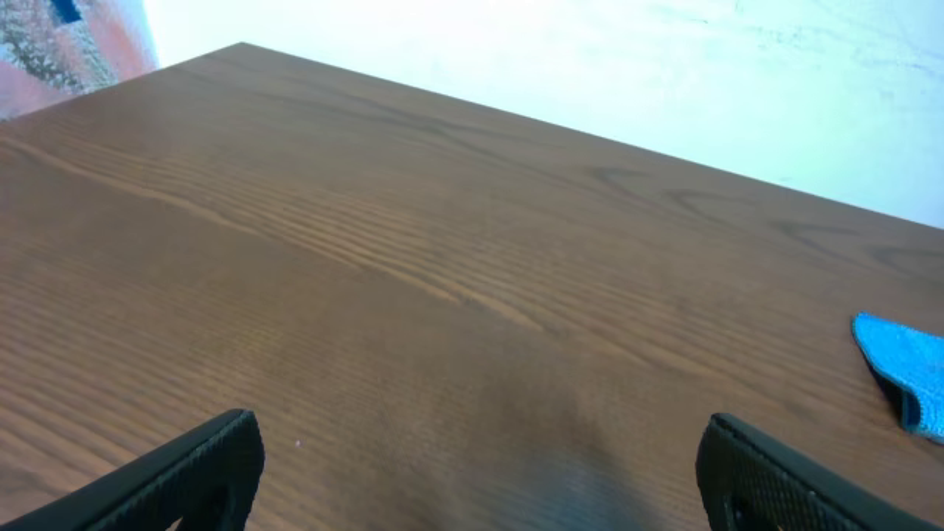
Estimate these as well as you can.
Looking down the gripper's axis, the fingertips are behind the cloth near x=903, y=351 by 21.9 cm.
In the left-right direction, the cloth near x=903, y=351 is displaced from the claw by 31.8 cm right.
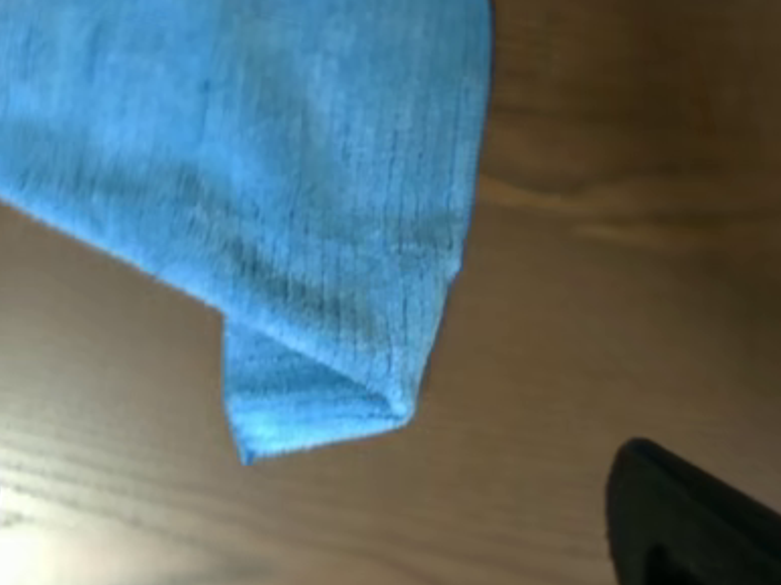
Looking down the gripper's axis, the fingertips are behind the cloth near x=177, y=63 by 21.8 cm.
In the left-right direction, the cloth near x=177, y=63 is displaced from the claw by 5.3 cm left.
